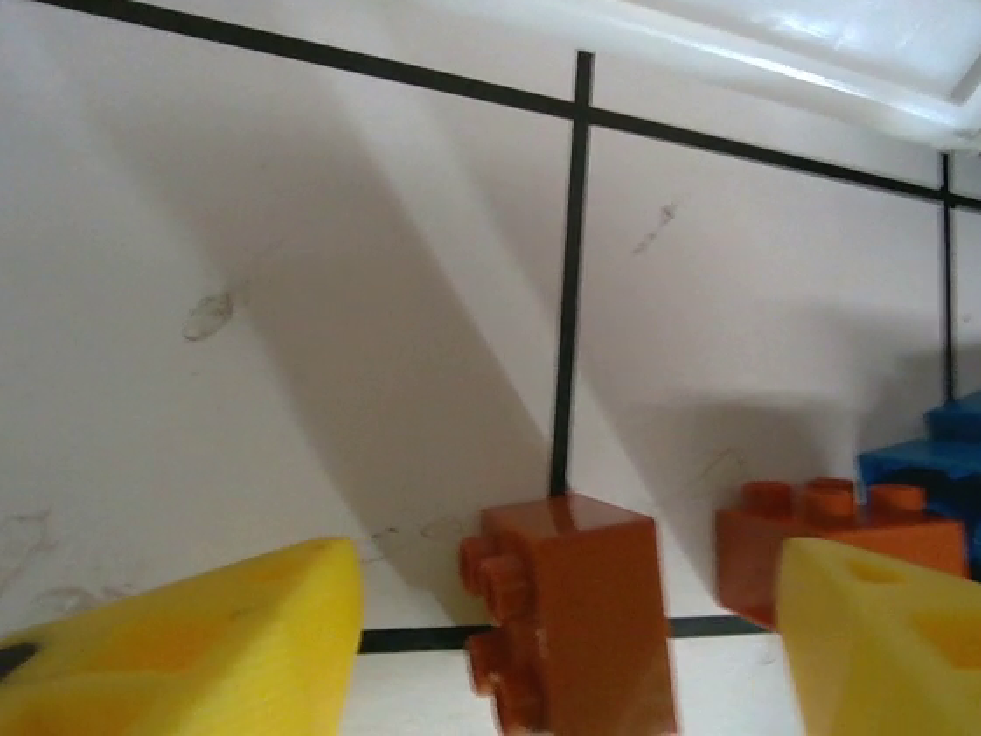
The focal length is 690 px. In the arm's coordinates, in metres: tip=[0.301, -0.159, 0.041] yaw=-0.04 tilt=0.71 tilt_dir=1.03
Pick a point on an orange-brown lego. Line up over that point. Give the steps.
Orange-brown lego: pixel (569, 633)
Where the gripper would land: (564, 571)
Offset right in the picture ≈ 0.000 m
Offset up in the picture ≈ -0.008 m
Picture right, in the arm's axes = (cos(yaw), sin(yaw)) = (cos(-0.04), sin(-0.04)) = (0.999, -0.040)
Picture up, in the arm's axes = (-sin(yaw), cos(yaw)) = (0.040, 0.999)
Move = offset right * picture right + offset up * picture up = 0.000 * (0.999, -0.040) + (-0.008) * (0.040, 0.999) = (0.000, -0.008) m
New position = tip + move = (0.301, -0.159) + (0.000, -0.008) = (0.301, -0.167) m
Distance to move = sqrt(0.000^2 + (-0.008)^2) = 0.008 m
Lined up already (within 0.02 m)? 0.008 < 0.02, so yes
